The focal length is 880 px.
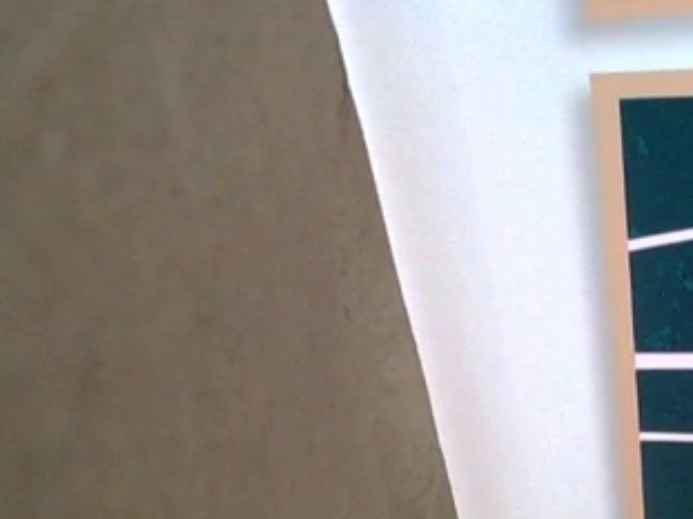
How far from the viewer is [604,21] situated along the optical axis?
0.348m

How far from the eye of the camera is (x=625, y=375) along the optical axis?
1.474 feet

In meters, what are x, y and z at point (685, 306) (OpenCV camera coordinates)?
(0.159, 0.022, 0.410)

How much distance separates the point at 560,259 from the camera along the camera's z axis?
0.422 metres

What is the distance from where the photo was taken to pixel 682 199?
37.8 centimetres

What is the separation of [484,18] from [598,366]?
19.0 cm

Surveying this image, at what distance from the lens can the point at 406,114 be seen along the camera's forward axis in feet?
1.334

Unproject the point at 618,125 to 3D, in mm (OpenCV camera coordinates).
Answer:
(113, -55, 371)

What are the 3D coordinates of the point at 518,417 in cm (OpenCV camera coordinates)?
(9.9, 9.1, 49.8)

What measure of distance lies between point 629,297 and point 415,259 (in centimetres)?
10.8

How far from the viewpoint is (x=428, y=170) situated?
1.377ft

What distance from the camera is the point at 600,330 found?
1.434ft

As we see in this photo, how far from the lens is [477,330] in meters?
0.468

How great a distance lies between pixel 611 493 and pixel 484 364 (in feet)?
0.382

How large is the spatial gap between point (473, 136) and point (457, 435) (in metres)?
0.205

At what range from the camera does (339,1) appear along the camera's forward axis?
38.4 centimetres

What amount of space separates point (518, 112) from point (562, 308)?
10.8 cm
